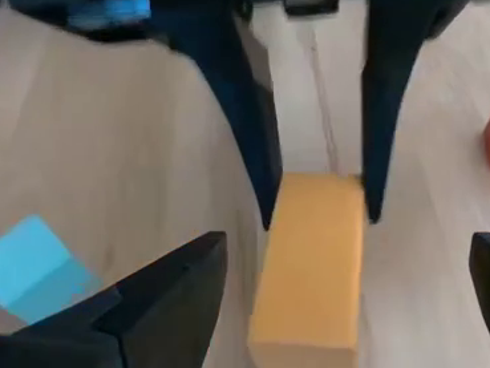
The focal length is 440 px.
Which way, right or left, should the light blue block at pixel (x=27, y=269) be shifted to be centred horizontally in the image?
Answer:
right
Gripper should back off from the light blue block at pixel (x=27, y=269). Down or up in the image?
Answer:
up
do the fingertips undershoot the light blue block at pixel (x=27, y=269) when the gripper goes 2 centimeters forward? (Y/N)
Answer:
Y
